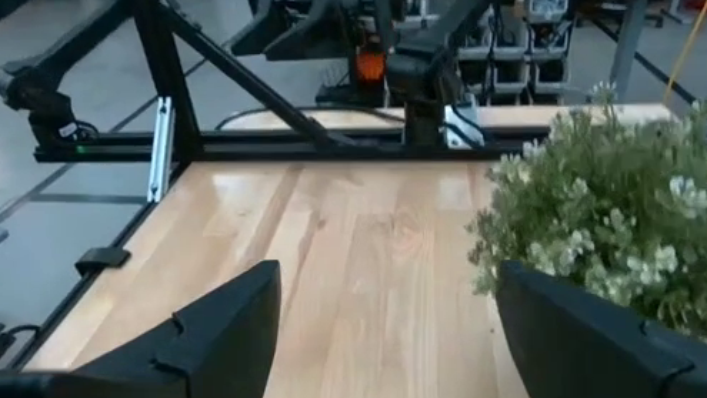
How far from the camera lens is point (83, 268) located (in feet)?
1.724

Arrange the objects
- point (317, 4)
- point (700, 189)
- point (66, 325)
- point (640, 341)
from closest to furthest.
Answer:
point (640, 341) < point (700, 189) < point (317, 4) < point (66, 325)

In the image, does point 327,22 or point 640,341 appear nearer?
point 640,341

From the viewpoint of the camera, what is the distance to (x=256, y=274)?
96 mm

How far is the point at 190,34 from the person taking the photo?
0.609 m

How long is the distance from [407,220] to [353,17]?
0.243 meters

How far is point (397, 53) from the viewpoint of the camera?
60.3 cm

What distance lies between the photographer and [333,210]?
0.585 m

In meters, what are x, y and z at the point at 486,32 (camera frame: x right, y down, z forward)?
(0.588, -0.741, 2.075)

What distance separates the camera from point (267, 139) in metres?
0.725

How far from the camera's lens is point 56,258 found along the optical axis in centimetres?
184.4

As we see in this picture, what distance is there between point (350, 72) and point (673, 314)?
2659 millimetres

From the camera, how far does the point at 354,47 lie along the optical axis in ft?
1.424

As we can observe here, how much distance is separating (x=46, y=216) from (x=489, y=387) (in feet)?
7.682

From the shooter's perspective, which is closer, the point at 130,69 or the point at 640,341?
the point at 640,341

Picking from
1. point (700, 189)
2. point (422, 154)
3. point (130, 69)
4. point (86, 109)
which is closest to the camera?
point (700, 189)

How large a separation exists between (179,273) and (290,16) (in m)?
0.299

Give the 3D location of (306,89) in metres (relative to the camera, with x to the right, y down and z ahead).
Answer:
(-0.319, -0.739, 3.131)

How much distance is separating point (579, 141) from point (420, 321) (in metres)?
0.224

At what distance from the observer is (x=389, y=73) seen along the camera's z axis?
611mm

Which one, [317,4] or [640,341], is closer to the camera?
[640,341]

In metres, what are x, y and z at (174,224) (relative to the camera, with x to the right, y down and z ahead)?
(-0.227, 0.033, 0.585)

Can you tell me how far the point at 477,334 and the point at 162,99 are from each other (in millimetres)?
531
